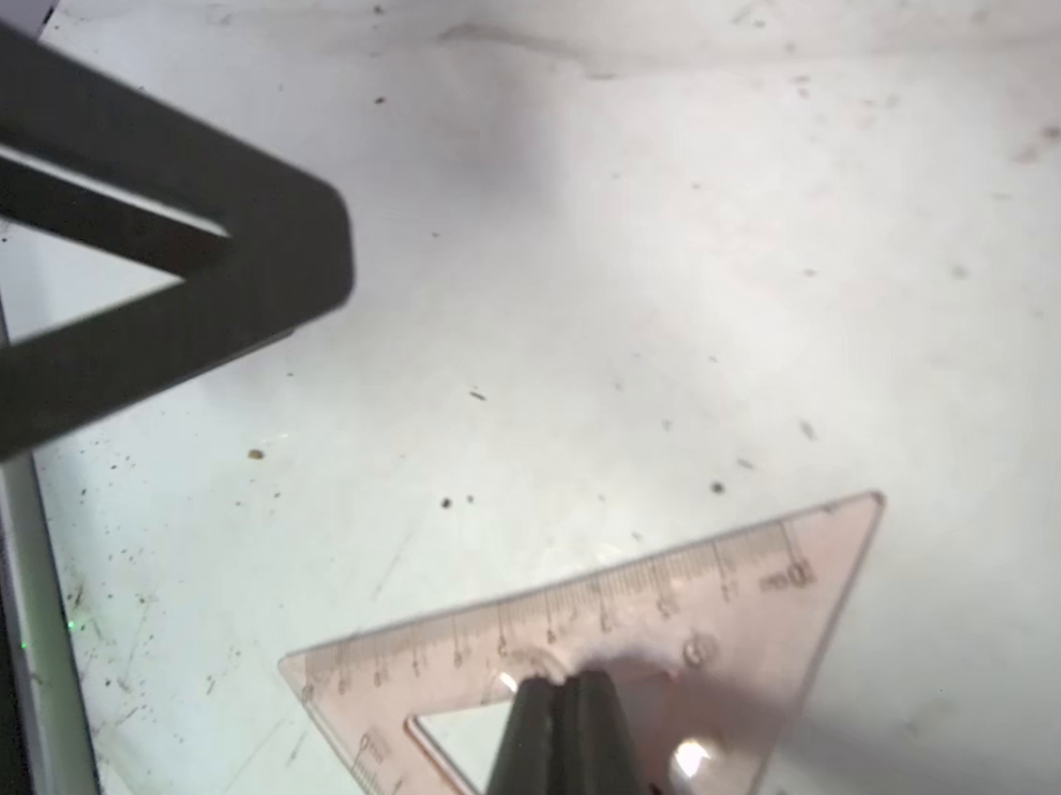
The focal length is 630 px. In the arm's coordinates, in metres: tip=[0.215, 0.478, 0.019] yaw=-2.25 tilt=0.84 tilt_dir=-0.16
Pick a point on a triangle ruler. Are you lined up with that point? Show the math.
Triangle ruler: at (711, 618)
Spot straight below the gripper: (581, 702)
Offset right in the image: about 0.021 m
Offset up in the image: about 0.013 m
Image right, in the arm's axes = (cos(yaw), sin(yaw)) = (cos(-2.25), sin(-2.25)) = (-0.628, -0.778)
Image up, in the arm's axes = (-sin(yaw), cos(yaw)) = (0.778, -0.628)
Move = offset right * image right + offset up * image up = 0.021 * (-0.628, -0.778) + 0.013 * (0.778, -0.628) = (-0.003, -0.025) m
Target = tip + move = (0.215, 0.478) + (-0.003, -0.025) = (0.212, 0.453) m
Length of the move = sqrt((-0.003)^2 + (-0.025)^2) = 0.025 m
Lined up (within 0.02 m)? 0.025 >= 0.02, so no
